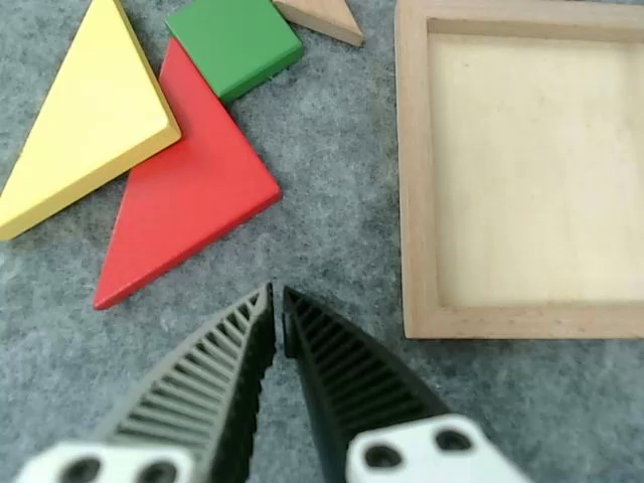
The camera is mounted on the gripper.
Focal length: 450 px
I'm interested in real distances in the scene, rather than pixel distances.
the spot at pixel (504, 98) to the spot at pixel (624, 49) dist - 5 centimetres
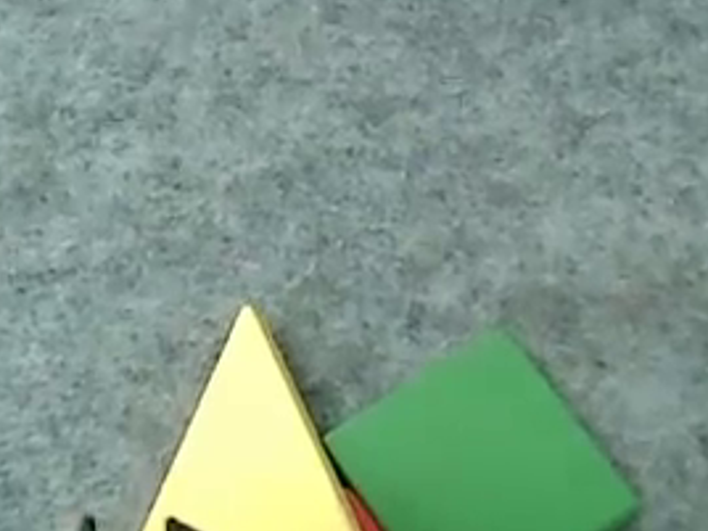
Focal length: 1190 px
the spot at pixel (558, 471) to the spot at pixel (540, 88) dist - 8 centimetres
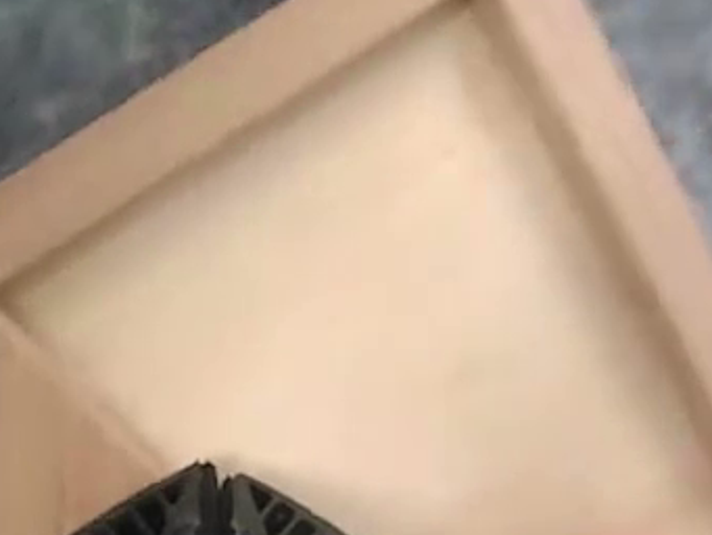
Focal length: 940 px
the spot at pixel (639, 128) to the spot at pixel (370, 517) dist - 6 centimetres
